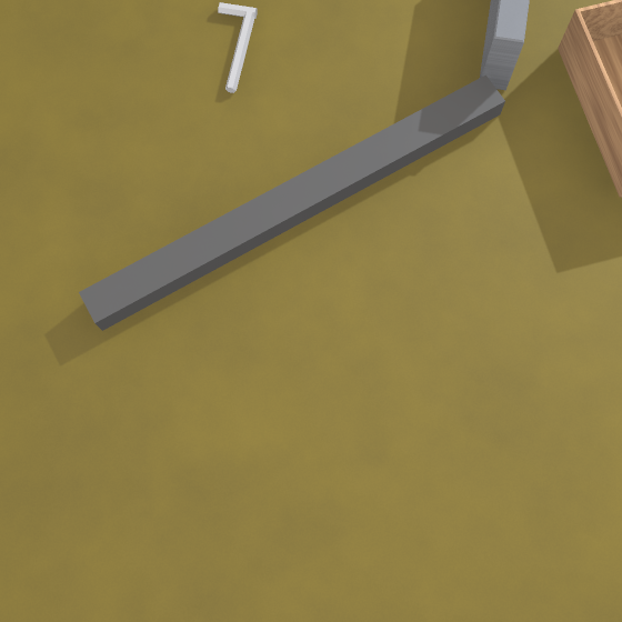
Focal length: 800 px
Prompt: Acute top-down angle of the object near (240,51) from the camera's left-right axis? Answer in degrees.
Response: 79 deg

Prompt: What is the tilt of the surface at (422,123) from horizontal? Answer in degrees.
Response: 0 deg

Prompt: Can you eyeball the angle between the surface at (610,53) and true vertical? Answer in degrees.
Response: 90 deg

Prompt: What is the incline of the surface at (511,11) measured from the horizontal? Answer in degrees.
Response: 0 deg

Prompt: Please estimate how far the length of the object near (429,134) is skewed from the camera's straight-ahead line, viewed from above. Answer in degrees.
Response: 63 deg

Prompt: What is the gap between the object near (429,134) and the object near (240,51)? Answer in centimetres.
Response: 7.0 cm

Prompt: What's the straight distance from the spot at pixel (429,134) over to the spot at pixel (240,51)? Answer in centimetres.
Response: 12.1 cm

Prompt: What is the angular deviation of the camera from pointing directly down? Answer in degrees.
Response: 17 deg

